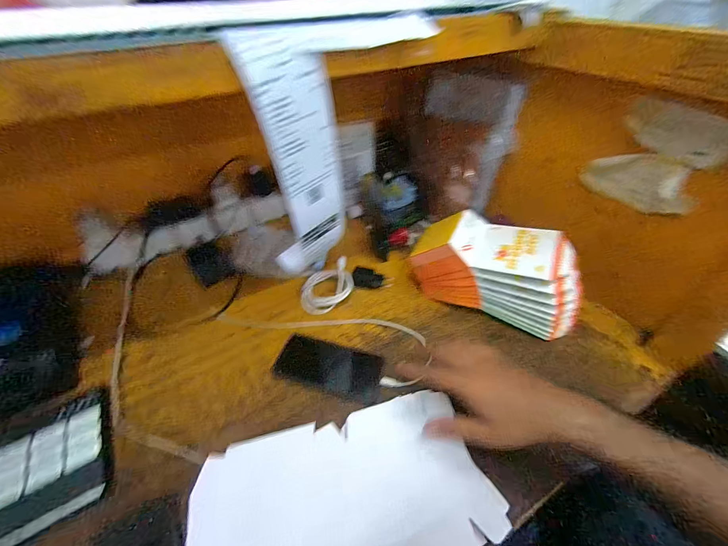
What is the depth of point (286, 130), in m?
0.35
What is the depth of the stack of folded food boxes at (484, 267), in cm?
52.7
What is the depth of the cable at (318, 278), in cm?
57.7
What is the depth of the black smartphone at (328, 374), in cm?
47.9
